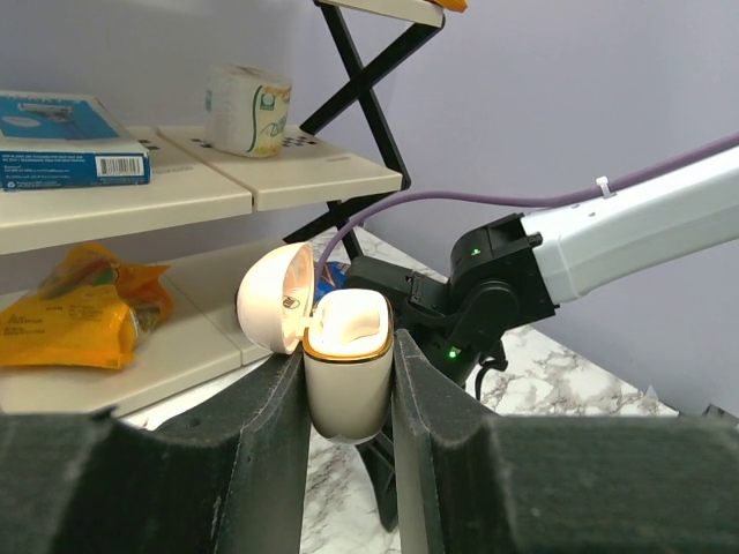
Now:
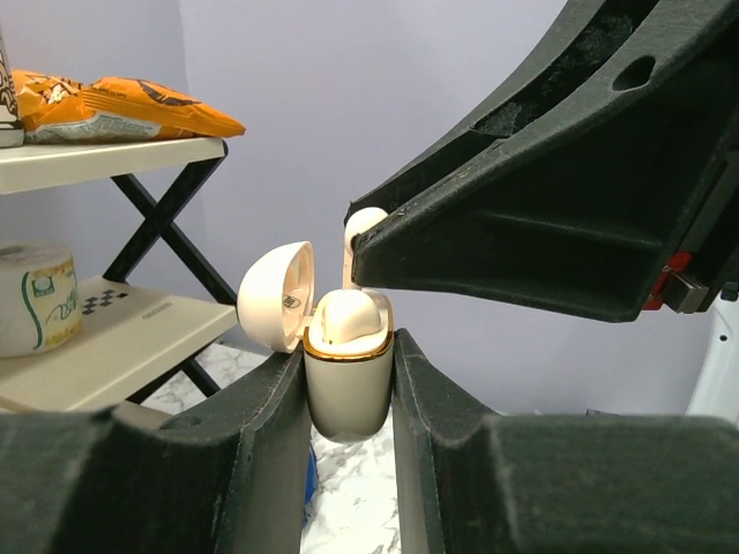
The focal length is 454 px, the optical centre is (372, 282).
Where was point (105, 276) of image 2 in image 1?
[301, 127]
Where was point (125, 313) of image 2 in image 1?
[312, 153]
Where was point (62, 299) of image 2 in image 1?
[276, 119]
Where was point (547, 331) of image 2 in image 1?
[695, 308]
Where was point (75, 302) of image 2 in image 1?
[281, 129]
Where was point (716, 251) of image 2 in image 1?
out of view
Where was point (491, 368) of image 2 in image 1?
[616, 329]
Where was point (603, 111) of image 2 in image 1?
out of view
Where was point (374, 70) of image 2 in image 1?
out of view
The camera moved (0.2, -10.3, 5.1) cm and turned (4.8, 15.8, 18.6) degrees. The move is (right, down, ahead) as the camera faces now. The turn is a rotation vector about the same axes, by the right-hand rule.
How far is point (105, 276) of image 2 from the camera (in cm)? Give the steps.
In image 1: (301, 127)
Lens distortion: small
With the camera's turn undone = (301, 127) rotated by (-4.8, -15.8, -18.6) degrees = (124, 209)
Shift in y = 209 - 276 = -67 px
Pixels from centre = 209 - 282 = -73 px
Depth = (focal length × move down - pixels from centre × move ahead) / shift = (454 × (-10.3) - (-73) × 5.1) / (-67) = (-4676.2 - (-372.3)) / (-67) = -4303.9 / (-67) = 64.2 cm
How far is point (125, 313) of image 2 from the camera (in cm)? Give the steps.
In image 1: (312, 153)
Lens distortion: small
With the camera's turn undone = (312, 153) rotated by (-4.8, -15.8, -18.6) degrees = (145, 232)
Shift in y = 232 - 313 = -81 px
Pixels from centre = 232 - 282 = -50 px
Depth = (focal length × move down - pixels from centre × move ahead) / shift = (454 × (-10.3) - (-50) × 5.1) / (-81) = (-4676.2 - (-255)) / (-81) = -4421.2 / (-81) = 54.6 cm
